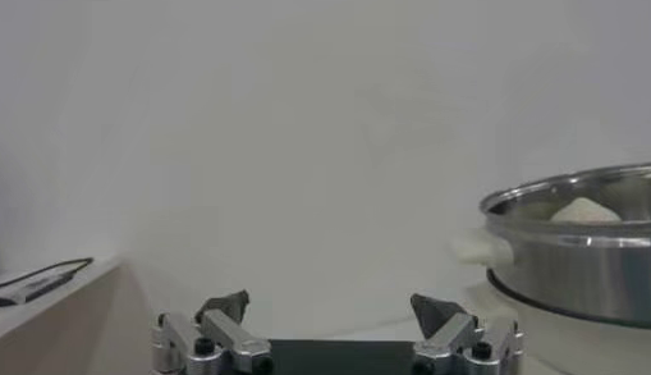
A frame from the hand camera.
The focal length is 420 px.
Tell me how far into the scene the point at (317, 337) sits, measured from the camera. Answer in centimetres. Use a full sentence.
From the look of it, the point at (317, 337) is 69.6 cm from the camera.
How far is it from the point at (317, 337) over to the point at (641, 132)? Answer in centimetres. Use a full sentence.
The distance separating the point at (317, 337) and the point at (641, 132) is roughly 61.4 cm.
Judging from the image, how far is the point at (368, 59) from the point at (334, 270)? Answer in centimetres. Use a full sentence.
A string stretched from the point at (368, 59) to the point at (334, 270) would measure 33.7 cm.
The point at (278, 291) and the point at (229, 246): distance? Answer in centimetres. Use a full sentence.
The segment joining the point at (278, 291) and the point at (229, 246) has a length of 10.8 cm.
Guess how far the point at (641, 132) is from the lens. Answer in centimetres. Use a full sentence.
The point at (641, 132) sits 67.5 cm from the camera.
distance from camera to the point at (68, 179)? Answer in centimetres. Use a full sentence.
The distance from the camera to the point at (68, 179) is 65.9 cm.
